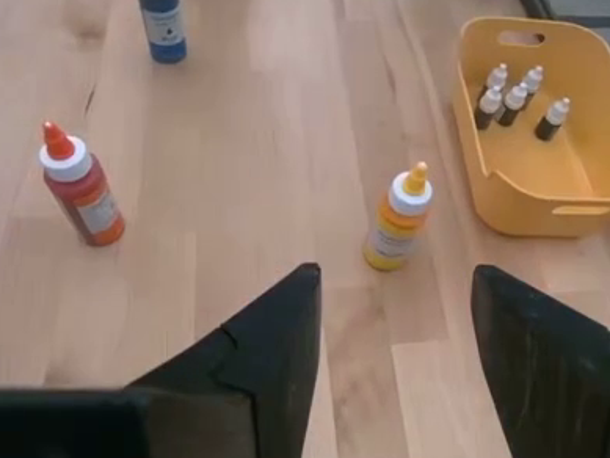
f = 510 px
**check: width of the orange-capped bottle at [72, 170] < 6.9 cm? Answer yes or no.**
Yes

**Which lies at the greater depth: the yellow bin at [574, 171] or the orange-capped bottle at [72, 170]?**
The yellow bin

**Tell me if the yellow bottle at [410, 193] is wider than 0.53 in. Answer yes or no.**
Yes

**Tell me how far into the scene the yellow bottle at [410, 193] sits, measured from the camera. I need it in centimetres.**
33.4 cm

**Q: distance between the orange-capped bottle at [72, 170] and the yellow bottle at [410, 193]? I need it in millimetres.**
213 mm

